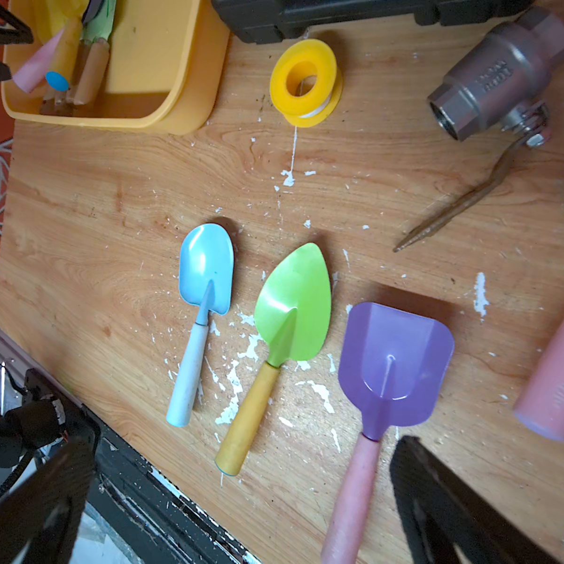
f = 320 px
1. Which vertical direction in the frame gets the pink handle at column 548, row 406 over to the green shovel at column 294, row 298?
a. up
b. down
a
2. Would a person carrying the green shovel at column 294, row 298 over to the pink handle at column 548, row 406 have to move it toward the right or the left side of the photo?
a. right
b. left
a
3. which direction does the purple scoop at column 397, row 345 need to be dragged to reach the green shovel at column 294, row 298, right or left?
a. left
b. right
a
